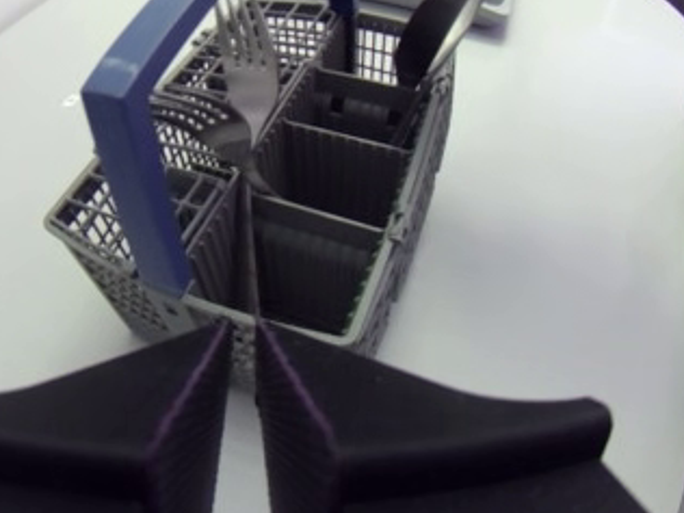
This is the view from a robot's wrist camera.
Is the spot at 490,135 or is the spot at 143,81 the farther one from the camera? The spot at 490,135.
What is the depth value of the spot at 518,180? About 37.5 centimetres.
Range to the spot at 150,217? About 14.3 centimetres.
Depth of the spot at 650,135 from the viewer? About 41.5 centimetres.
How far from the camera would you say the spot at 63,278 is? About 31.1 centimetres.
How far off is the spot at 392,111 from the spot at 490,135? About 16.2 centimetres.
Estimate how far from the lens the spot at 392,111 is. About 27.7 centimetres.
